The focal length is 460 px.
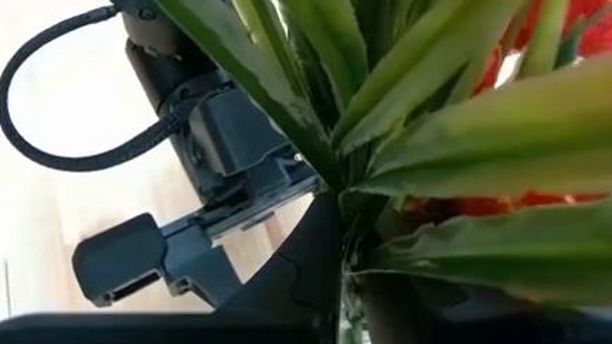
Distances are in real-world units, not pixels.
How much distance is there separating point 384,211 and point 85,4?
394 millimetres

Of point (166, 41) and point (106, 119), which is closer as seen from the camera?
point (166, 41)

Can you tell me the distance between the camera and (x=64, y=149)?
0.329 m

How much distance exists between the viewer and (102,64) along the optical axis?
1.199 feet

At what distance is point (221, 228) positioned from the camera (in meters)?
0.237

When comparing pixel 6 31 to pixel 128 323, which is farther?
pixel 6 31

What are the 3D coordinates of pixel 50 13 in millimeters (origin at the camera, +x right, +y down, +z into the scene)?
(-215, -133, 378)

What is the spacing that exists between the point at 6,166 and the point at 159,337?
1.119ft

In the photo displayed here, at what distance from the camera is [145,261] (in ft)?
0.678

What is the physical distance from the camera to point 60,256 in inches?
11.66

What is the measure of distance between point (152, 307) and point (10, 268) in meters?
0.090

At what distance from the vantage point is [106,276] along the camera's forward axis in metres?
0.201

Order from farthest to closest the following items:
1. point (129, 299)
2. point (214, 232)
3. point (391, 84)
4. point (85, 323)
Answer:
1. point (129, 299)
2. point (214, 232)
3. point (391, 84)
4. point (85, 323)

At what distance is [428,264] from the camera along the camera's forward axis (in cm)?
7.2

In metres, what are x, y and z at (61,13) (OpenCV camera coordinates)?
(-0.206, -0.134, 0.380)

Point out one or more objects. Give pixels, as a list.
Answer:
- green stalk [350,313]

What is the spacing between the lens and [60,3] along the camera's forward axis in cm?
38.5

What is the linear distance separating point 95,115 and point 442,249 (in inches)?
12.95
